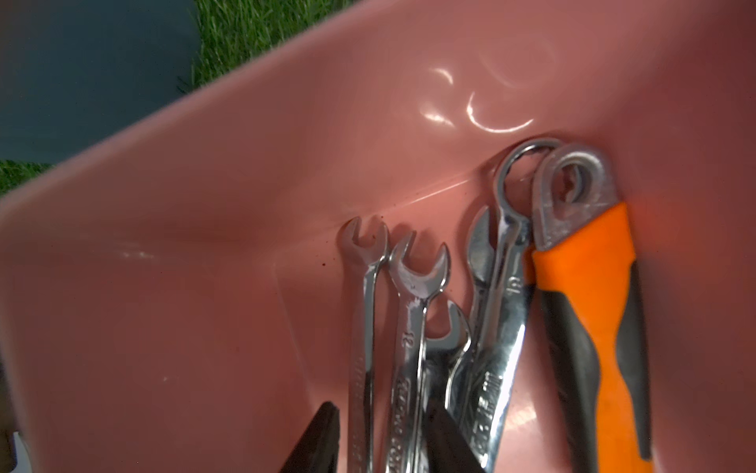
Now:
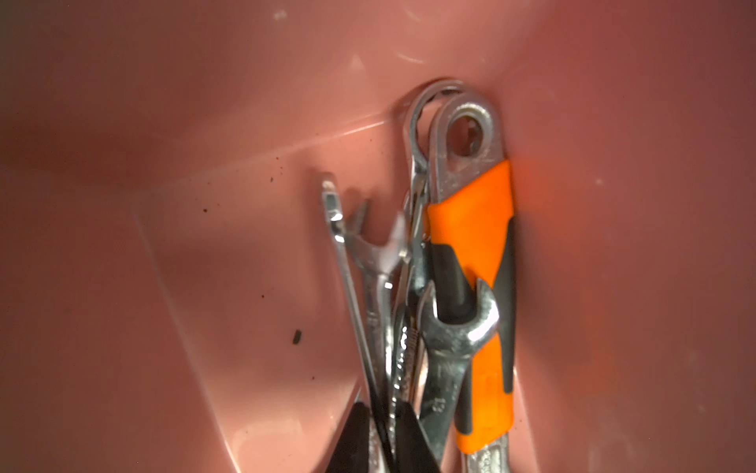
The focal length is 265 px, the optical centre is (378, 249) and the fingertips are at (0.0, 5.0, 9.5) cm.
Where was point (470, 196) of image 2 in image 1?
[582, 241]
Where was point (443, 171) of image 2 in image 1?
[549, 219]
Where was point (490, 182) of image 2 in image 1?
[604, 226]
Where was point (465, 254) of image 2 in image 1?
[581, 301]
